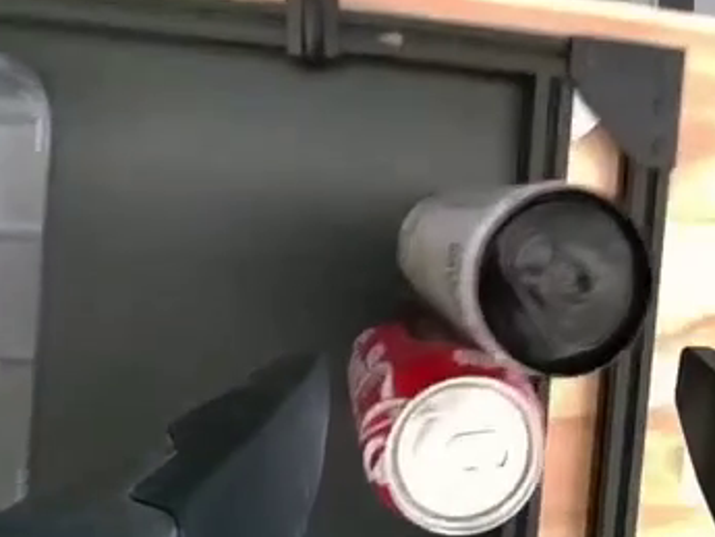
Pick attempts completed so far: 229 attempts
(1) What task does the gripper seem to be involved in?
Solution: Handling drink cans
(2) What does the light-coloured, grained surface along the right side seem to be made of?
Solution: Wood
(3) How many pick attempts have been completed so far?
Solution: So far, 229 attempts have been completed.
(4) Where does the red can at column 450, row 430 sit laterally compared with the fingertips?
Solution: 7 millimetres left
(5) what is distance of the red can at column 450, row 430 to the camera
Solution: 220 millimetres
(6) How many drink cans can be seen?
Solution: Two
